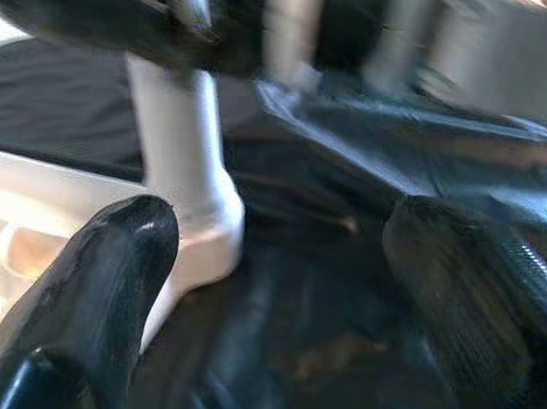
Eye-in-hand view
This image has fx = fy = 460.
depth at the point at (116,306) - 6.5 cm
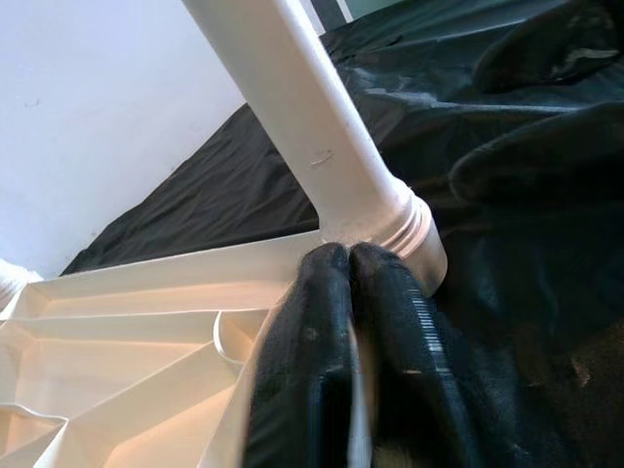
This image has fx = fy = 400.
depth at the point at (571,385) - 14.1 cm
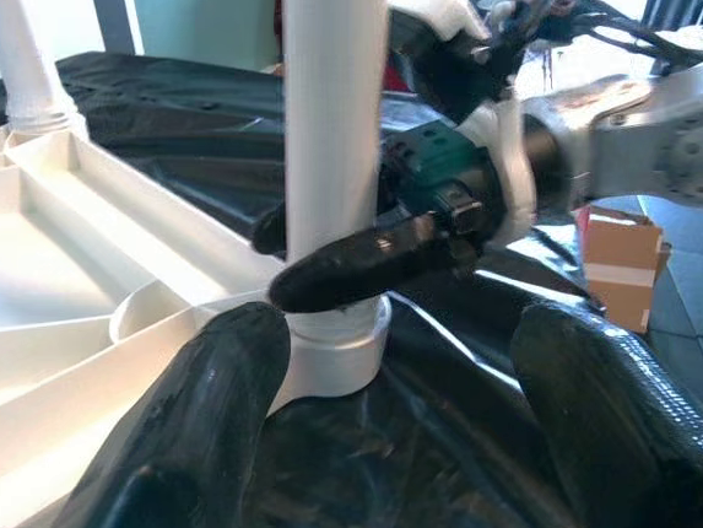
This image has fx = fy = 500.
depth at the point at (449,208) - 20.0 cm
